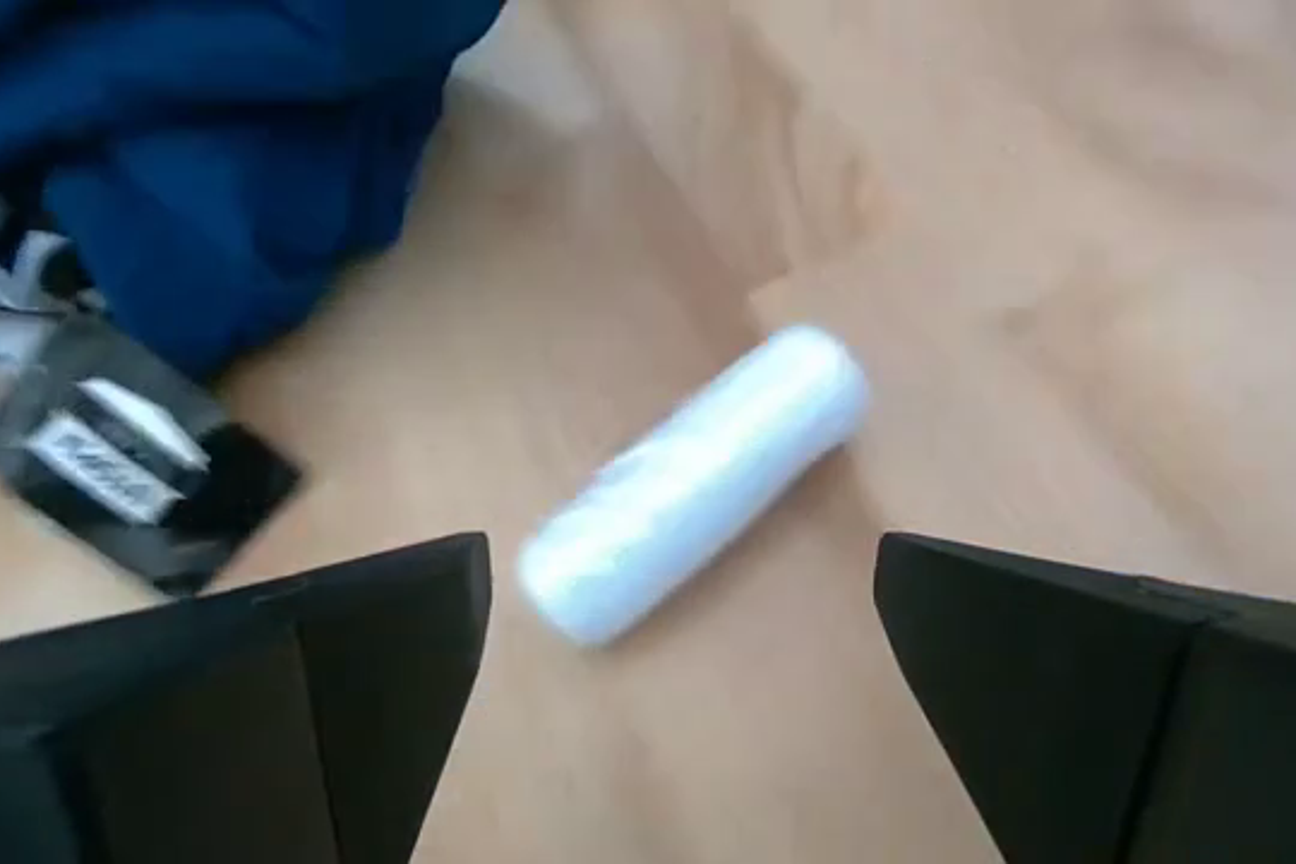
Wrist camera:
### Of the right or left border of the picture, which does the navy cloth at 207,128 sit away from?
Right

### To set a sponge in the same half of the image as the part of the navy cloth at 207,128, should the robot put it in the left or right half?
Left

